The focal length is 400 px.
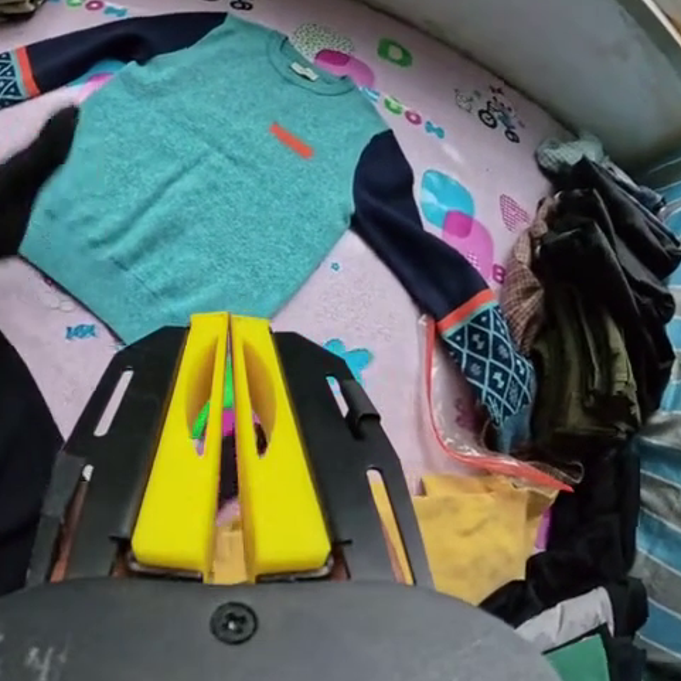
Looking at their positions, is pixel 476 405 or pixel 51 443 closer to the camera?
pixel 51 443

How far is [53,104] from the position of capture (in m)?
0.522

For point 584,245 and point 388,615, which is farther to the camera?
point 584,245

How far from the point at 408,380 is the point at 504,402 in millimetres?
192

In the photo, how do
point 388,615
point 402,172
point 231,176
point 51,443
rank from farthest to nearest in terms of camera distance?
point 402,172 > point 231,176 > point 51,443 > point 388,615

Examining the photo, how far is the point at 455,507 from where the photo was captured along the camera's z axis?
701 millimetres

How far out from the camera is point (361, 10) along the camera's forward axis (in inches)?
34.63

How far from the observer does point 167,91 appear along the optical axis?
24.57 inches

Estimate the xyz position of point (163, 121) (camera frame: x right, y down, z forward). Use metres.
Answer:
(-0.309, -0.409, 0.614)

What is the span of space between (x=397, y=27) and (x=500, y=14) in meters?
0.294

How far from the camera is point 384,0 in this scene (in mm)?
877

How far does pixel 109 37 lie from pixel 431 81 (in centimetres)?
79.0

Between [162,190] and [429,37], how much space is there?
922 mm

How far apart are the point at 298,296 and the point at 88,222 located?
1.247 ft

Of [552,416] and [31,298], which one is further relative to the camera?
[552,416]

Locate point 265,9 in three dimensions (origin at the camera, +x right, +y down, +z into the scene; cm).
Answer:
(-13.4, -80.6, 75.9)

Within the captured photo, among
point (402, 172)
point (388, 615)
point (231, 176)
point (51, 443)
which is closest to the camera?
point (388, 615)

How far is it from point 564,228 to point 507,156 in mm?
332

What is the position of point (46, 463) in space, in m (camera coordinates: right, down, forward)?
(-0.408, 0.188, 0.449)

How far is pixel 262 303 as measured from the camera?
644 mm

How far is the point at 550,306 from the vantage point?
31.47 inches

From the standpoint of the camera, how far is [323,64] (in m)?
0.790

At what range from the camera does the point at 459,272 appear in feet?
2.536
